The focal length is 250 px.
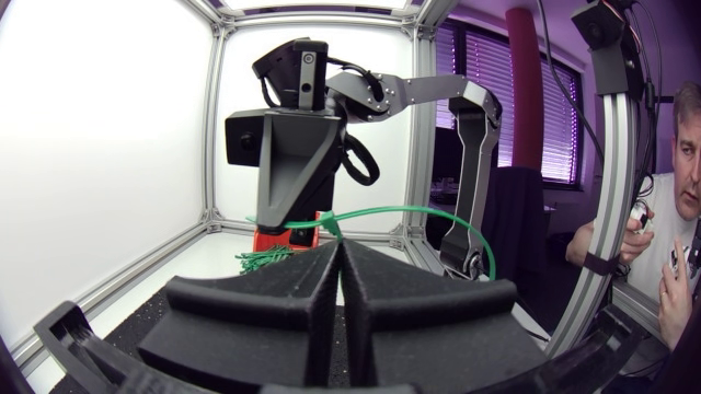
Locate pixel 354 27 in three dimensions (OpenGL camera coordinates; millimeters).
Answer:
(48, 521, -744)

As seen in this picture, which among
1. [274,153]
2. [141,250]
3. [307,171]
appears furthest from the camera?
[141,250]

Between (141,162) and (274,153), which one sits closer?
(274,153)

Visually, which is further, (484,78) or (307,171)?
(484,78)

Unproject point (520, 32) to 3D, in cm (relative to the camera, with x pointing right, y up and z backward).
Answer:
(173.5, 140.9, -159.9)

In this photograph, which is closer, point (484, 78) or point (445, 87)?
point (445, 87)

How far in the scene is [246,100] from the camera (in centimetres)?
78.6

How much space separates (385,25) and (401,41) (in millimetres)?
78

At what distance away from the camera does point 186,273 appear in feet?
1.654

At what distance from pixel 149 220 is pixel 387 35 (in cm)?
93.6

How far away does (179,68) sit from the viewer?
1.899 ft

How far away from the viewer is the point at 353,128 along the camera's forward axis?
0.792 m

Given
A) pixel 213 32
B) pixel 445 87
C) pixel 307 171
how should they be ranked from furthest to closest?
pixel 213 32
pixel 445 87
pixel 307 171

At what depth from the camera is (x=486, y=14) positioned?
189.2 cm

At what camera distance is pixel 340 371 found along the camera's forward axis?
27.9cm

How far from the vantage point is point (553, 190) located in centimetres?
226.4

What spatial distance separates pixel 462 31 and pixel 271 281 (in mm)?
2953

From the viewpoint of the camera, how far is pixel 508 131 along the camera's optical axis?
2334 millimetres

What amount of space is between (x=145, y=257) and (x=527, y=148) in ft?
8.655

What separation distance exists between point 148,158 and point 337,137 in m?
0.615

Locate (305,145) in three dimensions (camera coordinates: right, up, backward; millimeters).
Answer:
(-22, 21, -155)

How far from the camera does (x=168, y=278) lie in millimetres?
460

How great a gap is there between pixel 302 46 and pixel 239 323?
15.3 cm
